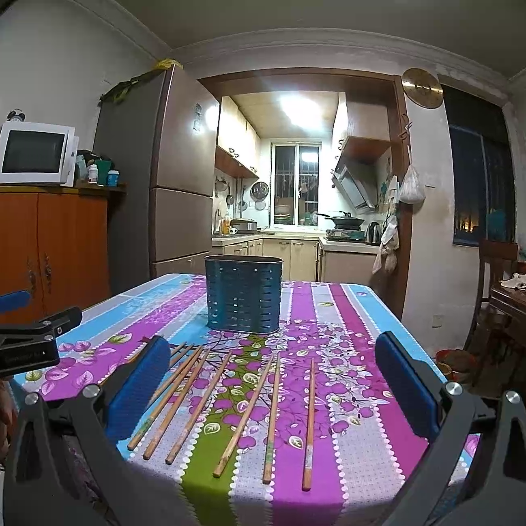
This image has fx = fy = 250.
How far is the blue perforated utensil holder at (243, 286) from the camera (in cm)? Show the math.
True span ≈ 14.1 cm
Opposite edges: (207, 292), (279, 295)
Apparent span = √((279 - 207)² + (295 - 292)²) = 72 px
Depth = focal length × true span / apparent span = 250 × 14.1 / 72 = 49.0 cm
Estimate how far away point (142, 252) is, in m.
1.071
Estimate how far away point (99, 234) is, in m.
0.960
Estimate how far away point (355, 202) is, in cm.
274.6
